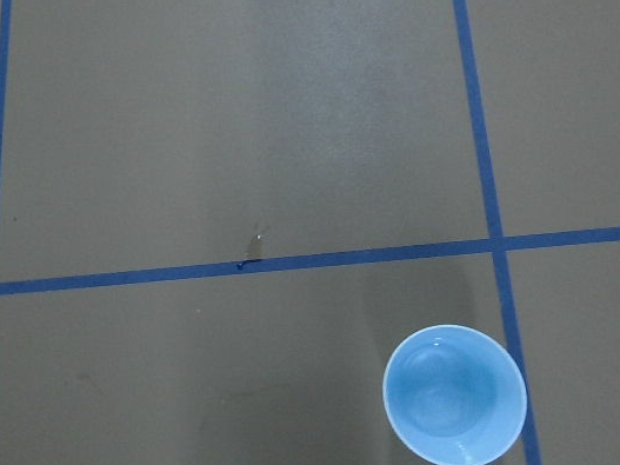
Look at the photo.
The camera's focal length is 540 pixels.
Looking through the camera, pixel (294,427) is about 0.387 m away.
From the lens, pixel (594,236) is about 0.399 m away.
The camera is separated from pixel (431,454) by 0.307 m.
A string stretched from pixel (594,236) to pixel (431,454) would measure 0.205 m.
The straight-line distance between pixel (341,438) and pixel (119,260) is 0.218 m.
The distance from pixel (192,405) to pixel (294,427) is 0.078 m.
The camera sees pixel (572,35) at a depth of 0.435 m.
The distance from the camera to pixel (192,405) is 0.396 m.
